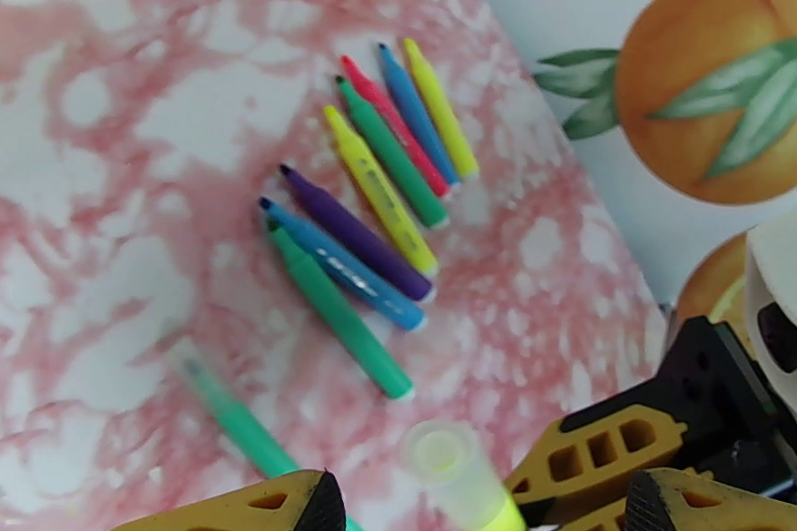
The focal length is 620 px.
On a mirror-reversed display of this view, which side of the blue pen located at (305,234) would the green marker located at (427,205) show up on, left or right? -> left
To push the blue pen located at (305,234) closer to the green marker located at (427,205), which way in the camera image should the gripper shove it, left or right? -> right
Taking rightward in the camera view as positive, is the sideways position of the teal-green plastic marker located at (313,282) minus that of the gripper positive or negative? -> negative
